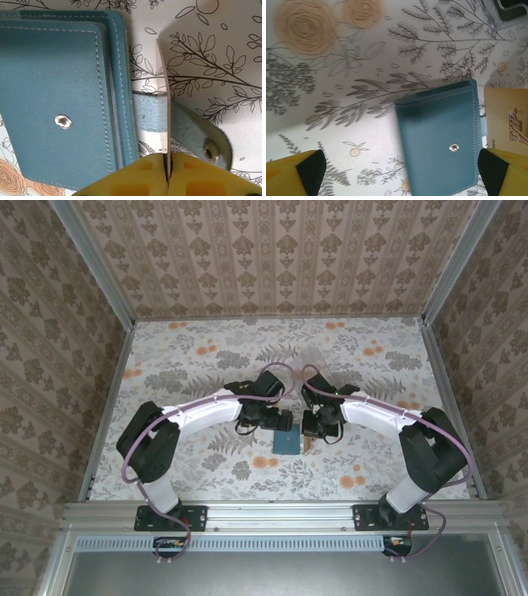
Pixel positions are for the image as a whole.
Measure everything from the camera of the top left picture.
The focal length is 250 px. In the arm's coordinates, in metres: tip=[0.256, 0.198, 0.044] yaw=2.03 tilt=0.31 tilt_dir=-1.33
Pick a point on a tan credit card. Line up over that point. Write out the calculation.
Tan credit card: at (166, 96)
Where the gripper would land: (186, 119)
Offset right in the image ≈ -0.009 m
Offset up in the image ≈ 0.013 m
Image right, in the arm's axes = (cos(yaw), sin(yaw)) = (cos(2.03), sin(2.03)) = (-0.443, 0.896)
Image up, in the arm's axes = (-sin(yaw), cos(yaw)) = (-0.896, -0.443)
Move = offset right · image right + offset up · image up = -0.009 · (-0.443, 0.896) + 0.013 · (-0.896, -0.443) = (-0.008, -0.014) m
Goal = tip + move = (0.256, 0.198) + (-0.008, -0.014) = (0.248, 0.184) m
Length of the move = √((-0.008)² + (-0.014)²) = 0.016 m
Already lined up (within 0.02 m)? 0.016 < 0.02, so yes
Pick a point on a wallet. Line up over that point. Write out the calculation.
Wallet: at (53, 96)
Where the gripper would land: (186, 119)
Offset right in the image ≈ -0.064 m
Offset up in the image ≈ 0.011 m
Image right, in the arm's axes = (cos(yaw), sin(yaw)) = (cos(2.03), sin(2.03)) = (-0.443, 0.896)
Image up, in the arm's axes = (-sin(yaw), cos(yaw)) = (-0.896, -0.443)
Move = offset right · image right + offset up · image up = -0.064 · (-0.443, 0.896) + 0.011 · (-0.896, -0.443) = (0.018, -0.062) m
Goal = tip + move = (0.256, 0.198) + (0.018, -0.062) = (0.274, 0.136) m
Length of the move = √(0.018² + (-0.062)²) = 0.065 m
Already lined up (within 0.02 m)? 0.065 ≥ 0.02, so no
